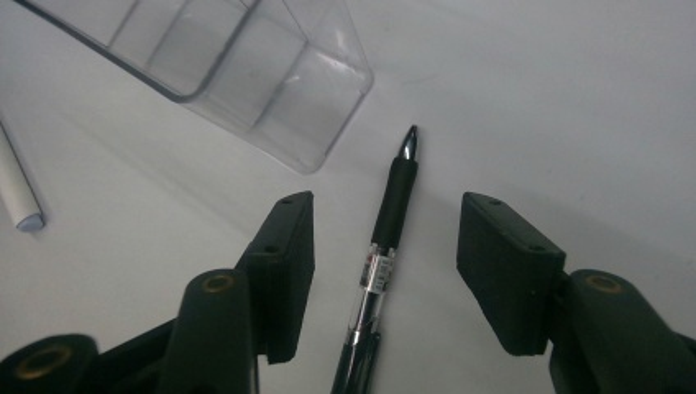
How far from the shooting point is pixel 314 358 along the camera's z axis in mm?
158

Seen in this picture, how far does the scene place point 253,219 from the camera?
0.176 m

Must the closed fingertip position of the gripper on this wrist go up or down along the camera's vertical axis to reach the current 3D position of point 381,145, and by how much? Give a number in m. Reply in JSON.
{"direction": "up", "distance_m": 0.030}

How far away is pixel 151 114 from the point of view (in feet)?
0.661

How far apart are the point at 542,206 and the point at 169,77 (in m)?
0.202

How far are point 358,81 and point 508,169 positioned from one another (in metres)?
0.079

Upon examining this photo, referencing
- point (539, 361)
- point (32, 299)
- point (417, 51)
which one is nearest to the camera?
point (539, 361)

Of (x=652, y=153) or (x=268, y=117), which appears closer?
(x=268, y=117)

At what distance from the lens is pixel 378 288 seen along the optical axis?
0.488 feet

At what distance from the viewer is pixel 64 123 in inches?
8.56

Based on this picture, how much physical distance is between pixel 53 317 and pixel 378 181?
19.5 centimetres

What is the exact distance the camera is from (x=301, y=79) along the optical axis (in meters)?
0.119

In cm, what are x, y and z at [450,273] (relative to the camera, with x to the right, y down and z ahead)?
(4.3, 3.2, 14.9)

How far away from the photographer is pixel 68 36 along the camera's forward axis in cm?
22.8

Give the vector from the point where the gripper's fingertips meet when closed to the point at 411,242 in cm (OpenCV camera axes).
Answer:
(1.9, 1.3, 4.3)

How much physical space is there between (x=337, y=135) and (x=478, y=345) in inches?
4.32

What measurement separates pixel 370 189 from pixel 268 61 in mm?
79

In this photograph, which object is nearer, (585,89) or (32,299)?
(585,89)

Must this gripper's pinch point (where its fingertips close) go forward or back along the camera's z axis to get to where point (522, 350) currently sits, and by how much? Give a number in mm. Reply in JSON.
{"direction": "back", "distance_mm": 39}

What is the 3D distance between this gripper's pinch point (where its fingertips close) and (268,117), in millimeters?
47

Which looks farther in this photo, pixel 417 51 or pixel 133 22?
pixel 133 22

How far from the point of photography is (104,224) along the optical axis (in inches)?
7.80

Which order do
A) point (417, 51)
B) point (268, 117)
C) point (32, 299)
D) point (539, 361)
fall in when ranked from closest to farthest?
point (268, 117) < point (539, 361) < point (417, 51) < point (32, 299)

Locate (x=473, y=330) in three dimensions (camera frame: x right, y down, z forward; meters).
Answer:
(0.051, 0.054, 0.144)

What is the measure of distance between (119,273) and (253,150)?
0.326 ft

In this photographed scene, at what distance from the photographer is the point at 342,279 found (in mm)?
160

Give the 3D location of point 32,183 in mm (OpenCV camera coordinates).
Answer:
(-194, -9, 217)
